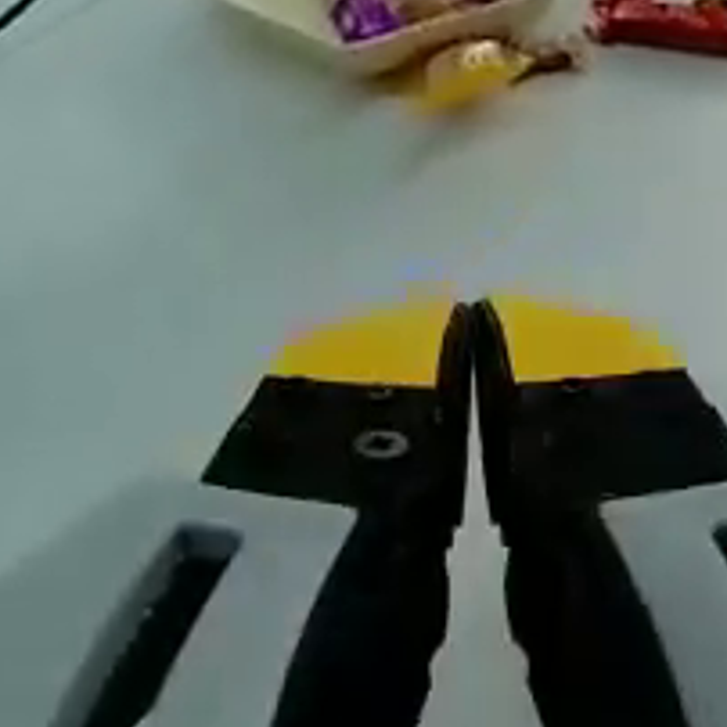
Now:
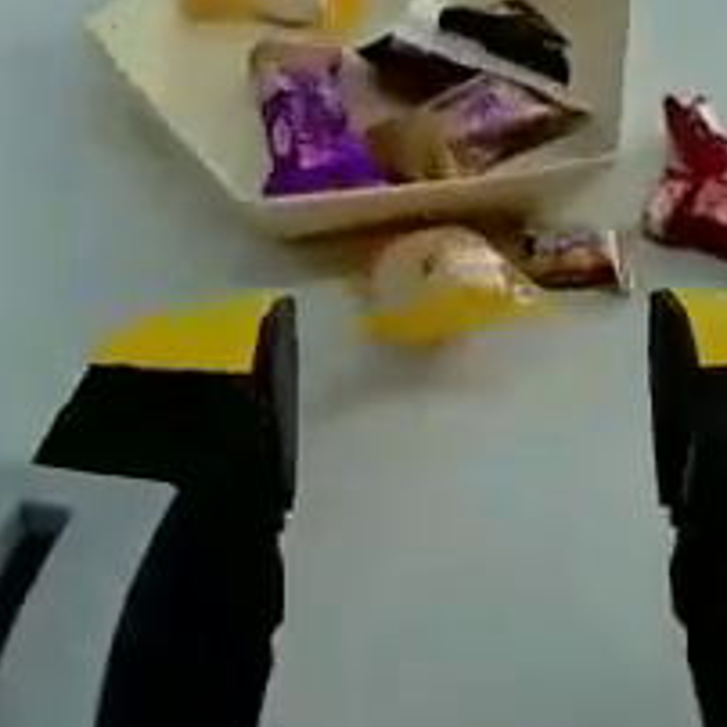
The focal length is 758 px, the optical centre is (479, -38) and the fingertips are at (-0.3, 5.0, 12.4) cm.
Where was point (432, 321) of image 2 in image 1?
[464, 87]
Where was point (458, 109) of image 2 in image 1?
out of view
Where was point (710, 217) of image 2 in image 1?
[628, 18]
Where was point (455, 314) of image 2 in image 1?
[477, 81]
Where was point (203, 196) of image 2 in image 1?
[312, 70]
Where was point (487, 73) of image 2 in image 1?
out of view
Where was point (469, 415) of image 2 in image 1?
[499, 143]
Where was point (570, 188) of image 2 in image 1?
[533, 15]
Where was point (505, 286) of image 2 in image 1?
[504, 64]
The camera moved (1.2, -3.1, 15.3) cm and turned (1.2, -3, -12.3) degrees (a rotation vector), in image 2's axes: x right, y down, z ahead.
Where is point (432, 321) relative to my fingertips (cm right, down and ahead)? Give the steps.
In image 1: (464, 87)
Lens distortion: too large to triangulate
Depth ≈ 17.7 cm
Right of the camera ≈ -1.2 cm
Down from the camera ≈ 9.1 cm
From the fingertips = (right, down, depth) − fingertips = (-1.2, 9.1, 17.7) − (-0.3, 5.0, 12.4) = (-0.9, 4.1, 5.3) cm
Would closing now pinch that exact spot? no
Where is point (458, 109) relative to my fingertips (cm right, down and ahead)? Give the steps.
In image 1: out of view, so can't triangulate
Depth ≈ 25.1 cm
Right of the camera = (x − centre x) × depth / focal length = (458 − 479) × 25.1 / 758 = -0.7 cm
Down from the camera = (y − centre y) × depth / focal length = (109 − (-38)) × 25.1 / 758 = 4.9 cm
From the fingertips = (right, down, depth) − fingertips = (-0.7, 4.9, 25.1) − (-0.3, 5.0, 12.4) = (-0.4, -0.1, 12.7) cm
Would closing now pinch that exact spot? no
